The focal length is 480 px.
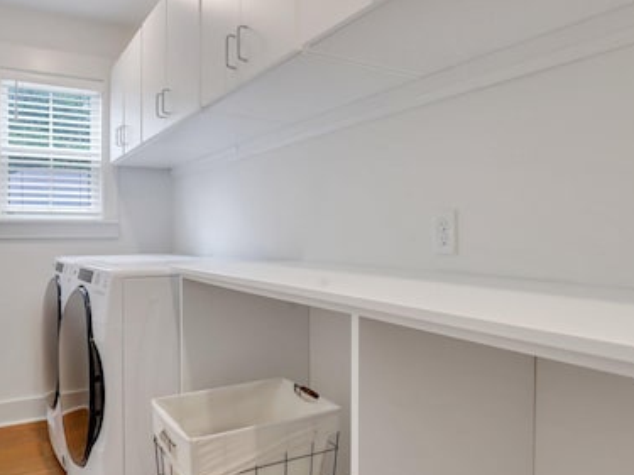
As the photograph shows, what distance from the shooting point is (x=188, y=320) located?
1.57 meters

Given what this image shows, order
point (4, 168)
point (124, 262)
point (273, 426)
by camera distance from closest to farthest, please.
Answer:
point (273, 426) → point (124, 262) → point (4, 168)

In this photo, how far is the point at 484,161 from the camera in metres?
1.25

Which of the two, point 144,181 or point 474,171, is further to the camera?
point 144,181

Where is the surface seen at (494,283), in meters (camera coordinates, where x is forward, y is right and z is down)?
(1.11, 0.38, 0.10)

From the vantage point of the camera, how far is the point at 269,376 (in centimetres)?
174

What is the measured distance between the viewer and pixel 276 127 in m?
1.91

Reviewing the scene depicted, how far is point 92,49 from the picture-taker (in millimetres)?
2867

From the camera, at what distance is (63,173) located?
2784 millimetres

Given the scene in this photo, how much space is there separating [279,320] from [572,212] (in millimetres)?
1021

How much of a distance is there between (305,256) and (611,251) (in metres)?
1.03

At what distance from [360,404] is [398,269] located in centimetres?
63

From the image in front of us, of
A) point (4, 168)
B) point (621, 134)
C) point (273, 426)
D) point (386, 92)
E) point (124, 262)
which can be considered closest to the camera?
point (621, 134)

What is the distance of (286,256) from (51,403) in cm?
145

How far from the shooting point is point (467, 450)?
101 cm

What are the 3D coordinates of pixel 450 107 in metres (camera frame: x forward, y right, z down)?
(1.33, 0.34, -0.34)

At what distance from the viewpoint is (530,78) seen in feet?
3.78

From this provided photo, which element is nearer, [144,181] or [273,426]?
[273,426]

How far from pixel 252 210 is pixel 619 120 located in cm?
145

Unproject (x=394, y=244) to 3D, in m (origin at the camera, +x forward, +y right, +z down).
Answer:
(1.48, 0.22, 0.02)

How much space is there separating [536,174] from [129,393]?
1339 millimetres

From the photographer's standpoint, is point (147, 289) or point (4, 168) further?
point (4, 168)

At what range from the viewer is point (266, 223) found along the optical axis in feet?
6.80
